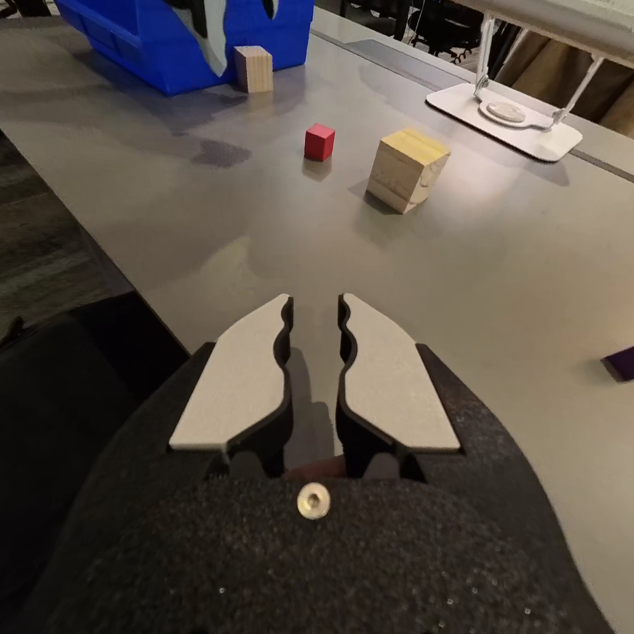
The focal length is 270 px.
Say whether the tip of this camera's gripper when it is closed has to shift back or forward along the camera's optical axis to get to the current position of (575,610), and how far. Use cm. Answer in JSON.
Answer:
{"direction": "back", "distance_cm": 10.2}

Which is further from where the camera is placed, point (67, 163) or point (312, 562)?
point (67, 163)

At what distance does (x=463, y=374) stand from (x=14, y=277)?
148.0 centimetres

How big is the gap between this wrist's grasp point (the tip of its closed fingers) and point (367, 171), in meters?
0.238

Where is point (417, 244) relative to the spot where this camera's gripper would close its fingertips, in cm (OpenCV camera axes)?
(9.7, -6.0, 11.0)

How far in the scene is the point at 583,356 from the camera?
0.207 m

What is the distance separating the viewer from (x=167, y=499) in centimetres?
4.9

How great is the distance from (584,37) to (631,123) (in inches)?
49.83

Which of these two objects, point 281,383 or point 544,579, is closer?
point 544,579

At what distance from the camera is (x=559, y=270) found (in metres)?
0.257

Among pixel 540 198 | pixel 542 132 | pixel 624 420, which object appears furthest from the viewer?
pixel 542 132

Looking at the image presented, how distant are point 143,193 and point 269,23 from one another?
33.6 cm

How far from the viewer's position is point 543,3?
0.935 ft

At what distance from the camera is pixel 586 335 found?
0.218m

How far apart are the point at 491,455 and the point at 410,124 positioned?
46.6 cm

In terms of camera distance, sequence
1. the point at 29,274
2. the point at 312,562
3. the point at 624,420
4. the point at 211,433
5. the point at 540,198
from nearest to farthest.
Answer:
the point at 312,562, the point at 211,433, the point at 624,420, the point at 540,198, the point at 29,274

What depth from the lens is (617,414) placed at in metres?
0.184

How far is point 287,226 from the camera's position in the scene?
0.244m

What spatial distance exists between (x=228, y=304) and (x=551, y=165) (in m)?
0.477

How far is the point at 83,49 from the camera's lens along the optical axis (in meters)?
0.388

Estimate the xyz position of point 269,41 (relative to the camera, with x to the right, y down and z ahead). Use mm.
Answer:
(-70, -402, 388)

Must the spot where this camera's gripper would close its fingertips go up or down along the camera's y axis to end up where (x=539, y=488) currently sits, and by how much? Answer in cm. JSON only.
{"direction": "down", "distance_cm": 4.5}

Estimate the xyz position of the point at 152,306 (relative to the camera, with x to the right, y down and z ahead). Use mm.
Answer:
(-114, -7, 184)

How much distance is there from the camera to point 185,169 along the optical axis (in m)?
0.270

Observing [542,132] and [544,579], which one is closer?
[544,579]

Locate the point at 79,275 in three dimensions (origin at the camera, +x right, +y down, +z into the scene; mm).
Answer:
(-920, -159, 1032)

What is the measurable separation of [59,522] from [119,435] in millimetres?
237
